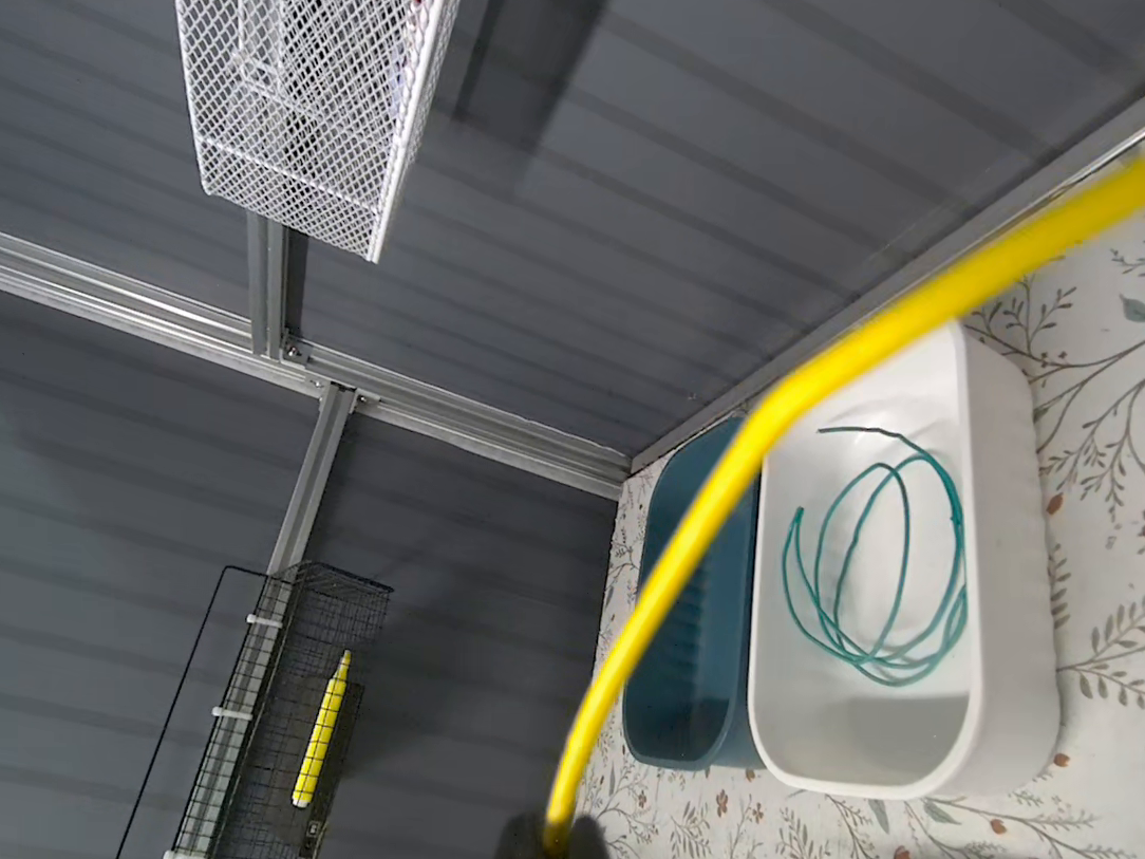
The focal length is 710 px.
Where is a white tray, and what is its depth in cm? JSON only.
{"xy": [913, 739], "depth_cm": 38.7}
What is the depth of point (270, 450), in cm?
82.7
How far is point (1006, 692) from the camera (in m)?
0.300
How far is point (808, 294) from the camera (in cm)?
60.0
